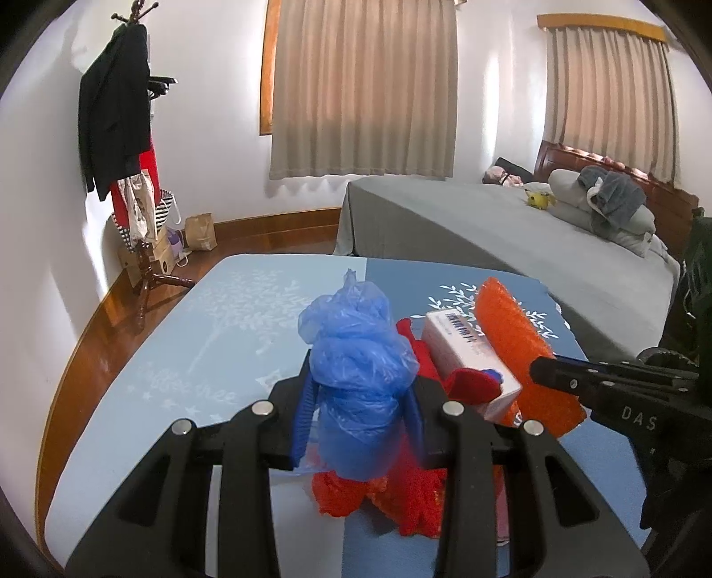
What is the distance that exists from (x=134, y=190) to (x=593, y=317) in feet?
5.569

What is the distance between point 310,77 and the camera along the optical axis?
4.952 feet

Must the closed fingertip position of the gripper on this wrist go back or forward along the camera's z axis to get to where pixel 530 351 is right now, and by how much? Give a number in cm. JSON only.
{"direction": "forward", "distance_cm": 3.2}

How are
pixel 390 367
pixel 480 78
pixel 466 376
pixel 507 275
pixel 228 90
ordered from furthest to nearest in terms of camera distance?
pixel 480 78, pixel 228 90, pixel 507 275, pixel 466 376, pixel 390 367

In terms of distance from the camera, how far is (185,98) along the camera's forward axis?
127.3 cm

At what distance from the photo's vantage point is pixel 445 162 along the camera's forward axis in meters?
2.260

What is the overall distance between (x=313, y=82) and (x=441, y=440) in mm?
2170

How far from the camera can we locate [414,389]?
0.306 ft

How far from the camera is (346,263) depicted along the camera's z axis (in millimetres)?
459

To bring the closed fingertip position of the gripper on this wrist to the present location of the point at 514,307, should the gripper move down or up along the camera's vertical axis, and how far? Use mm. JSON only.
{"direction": "up", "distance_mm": 23}

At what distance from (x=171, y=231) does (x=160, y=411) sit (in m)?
1.874

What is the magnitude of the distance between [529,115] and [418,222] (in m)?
2.600

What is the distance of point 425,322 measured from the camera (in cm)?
23.5

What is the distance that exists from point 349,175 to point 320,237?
57.0 cm

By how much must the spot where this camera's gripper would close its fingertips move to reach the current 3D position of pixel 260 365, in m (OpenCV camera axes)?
(-0.103, 0.042, 0.135)

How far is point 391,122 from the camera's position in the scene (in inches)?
75.22

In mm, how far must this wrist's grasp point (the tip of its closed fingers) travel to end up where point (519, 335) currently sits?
124

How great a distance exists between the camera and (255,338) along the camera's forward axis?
300 mm

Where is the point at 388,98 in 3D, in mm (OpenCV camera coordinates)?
(240, -1558, 1804)

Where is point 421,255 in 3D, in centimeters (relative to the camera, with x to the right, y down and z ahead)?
(25.2, -14.5, 108.0)

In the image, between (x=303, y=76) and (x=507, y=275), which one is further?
(x=303, y=76)

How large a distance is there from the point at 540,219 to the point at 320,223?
1629 mm

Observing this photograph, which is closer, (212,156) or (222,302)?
(222,302)

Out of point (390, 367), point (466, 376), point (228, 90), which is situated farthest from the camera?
point (228, 90)

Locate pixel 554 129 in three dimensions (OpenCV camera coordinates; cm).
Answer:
(194.8, -161.2, 183.7)

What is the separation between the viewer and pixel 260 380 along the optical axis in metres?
0.248

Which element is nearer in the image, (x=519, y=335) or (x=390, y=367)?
(x=390, y=367)
